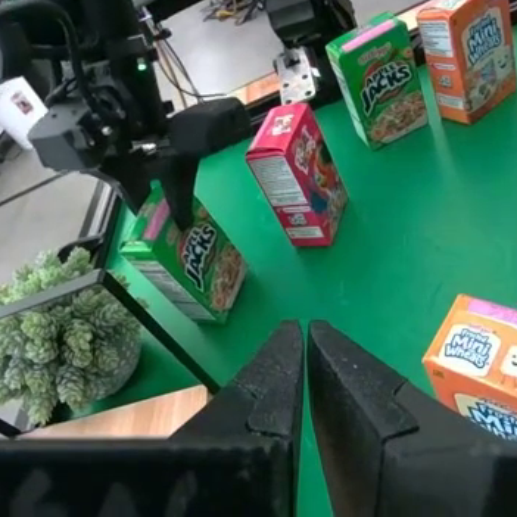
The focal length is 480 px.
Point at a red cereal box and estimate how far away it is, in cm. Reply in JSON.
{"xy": [290, 162], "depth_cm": 40.5}
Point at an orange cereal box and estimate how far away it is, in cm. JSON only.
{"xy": [464, 22], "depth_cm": 43.5}
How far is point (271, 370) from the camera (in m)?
0.078
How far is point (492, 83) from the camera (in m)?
0.482
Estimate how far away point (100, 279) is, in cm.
28.2
